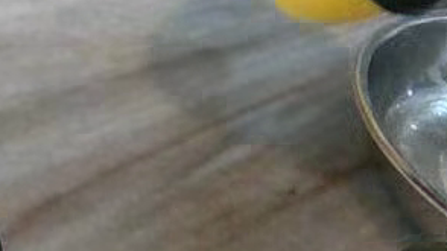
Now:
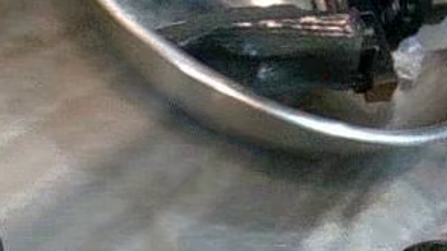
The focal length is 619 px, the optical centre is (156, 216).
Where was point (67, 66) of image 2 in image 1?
[327, 225]
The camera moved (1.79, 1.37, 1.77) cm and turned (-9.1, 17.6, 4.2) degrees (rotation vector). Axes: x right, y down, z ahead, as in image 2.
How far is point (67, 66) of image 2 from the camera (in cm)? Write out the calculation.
Match in image 1: (327, 225)
Lens distortion: small
Corrected for the turn = (327, 225) rotated by (9.1, -17.6, -4.2) degrees = (130, 121)
Disparity in x = 130 - 67 = 63 px
Pixels from centre = 130 - 156 = -26 px
Depth = (focal length * move right - pixels from centre * move ahead) / disparity = (619 * 1.79 - (-26) * 1.77) / 63 = (1108.01 - (-46.02)) / 63 = 1154.03 / 63 = 18.3 cm
